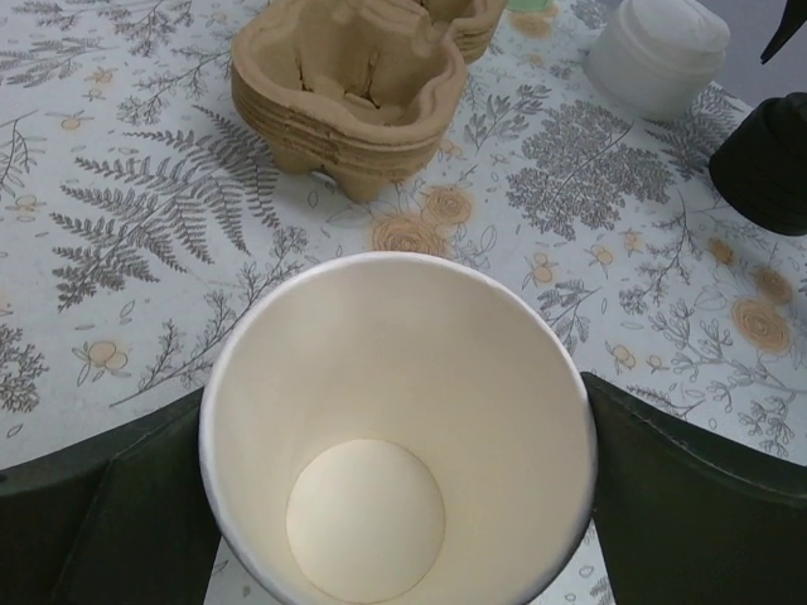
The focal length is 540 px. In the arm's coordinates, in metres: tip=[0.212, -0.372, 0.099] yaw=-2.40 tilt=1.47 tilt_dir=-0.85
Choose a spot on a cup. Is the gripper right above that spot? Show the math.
Cup: at (368, 517)
Going straight down, the gripper lands at: (410, 376)
Error right in the picture: about -0.004 m
Error up in the picture: about -0.031 m
Picture right, in the arm's axes = (cos(yaw), sin(yaw)) = (cos(-2.40), sin(-2.40)) = (-0.737, -0.675)
Picture up, in the arm's axes = (-sin(yaw), cos(yaw)) = (0.675, -0.737)
Move = error right * picture right + error up * picture up = -0.004 * (-0.737, -0.675) + (-0.031) * (0.675, -0.737) = (-0.018, 0.026) m
Target = tip + move = (0.212, -0.372) + (-0.018, 0.026) = (0.194, -0.346) m
Distance to move = sqrt((-0.018)^2 + 0.026^2) = 0.032 m
Lined up (within 0.02 m)? 0.032 >= 0.02, so no
